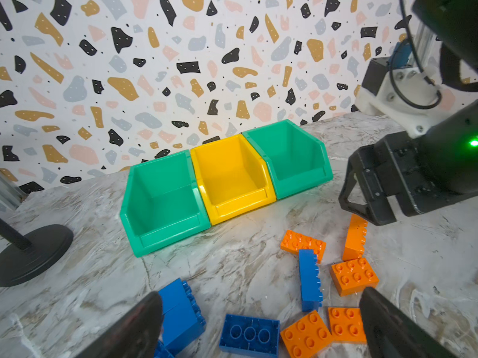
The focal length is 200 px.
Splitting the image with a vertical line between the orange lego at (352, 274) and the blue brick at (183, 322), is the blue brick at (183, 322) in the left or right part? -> left
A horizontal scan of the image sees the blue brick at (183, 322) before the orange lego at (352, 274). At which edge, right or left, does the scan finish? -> right
